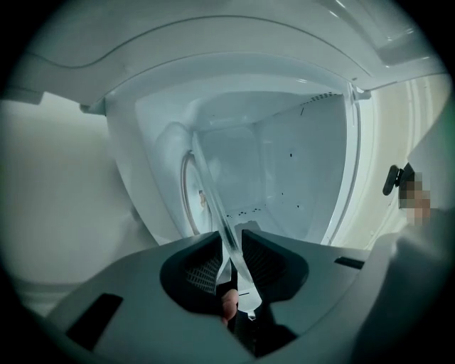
point (x=292, y=245) distance to camera: 62mm.
camera depth of point (x=147, y=176): 69mm.
depth at point (x=141, y=197): 72mm.
point (x=277, y=241) distance from viewpoint: 70mm.
range point (x=264, y=234) to point (x=141, y=197): 106mm.
